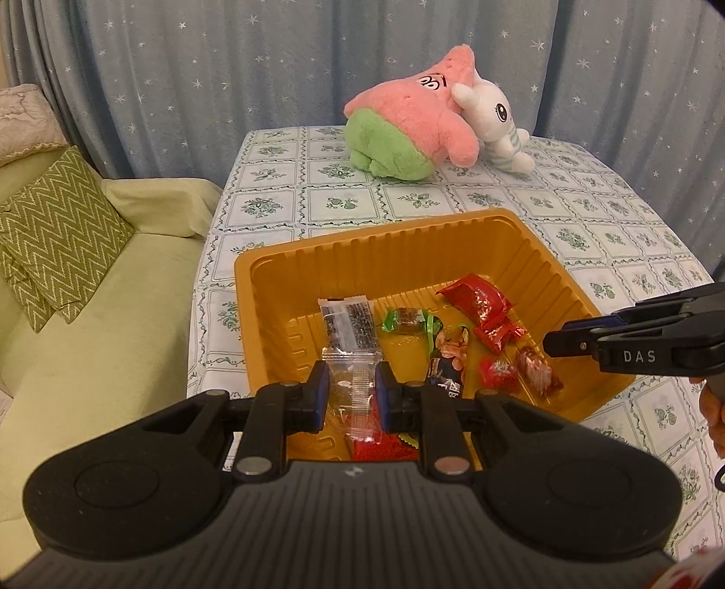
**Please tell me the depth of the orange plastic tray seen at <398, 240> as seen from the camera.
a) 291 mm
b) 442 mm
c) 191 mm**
a) 291 mm

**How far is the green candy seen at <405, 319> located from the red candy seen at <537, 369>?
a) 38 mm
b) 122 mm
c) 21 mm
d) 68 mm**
b) 122 mm

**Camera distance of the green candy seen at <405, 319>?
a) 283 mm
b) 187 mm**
a) 283 mm

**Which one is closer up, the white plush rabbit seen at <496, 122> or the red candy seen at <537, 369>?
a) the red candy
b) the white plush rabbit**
a) the red candy

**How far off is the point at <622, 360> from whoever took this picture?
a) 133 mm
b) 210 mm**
a) 133 mm

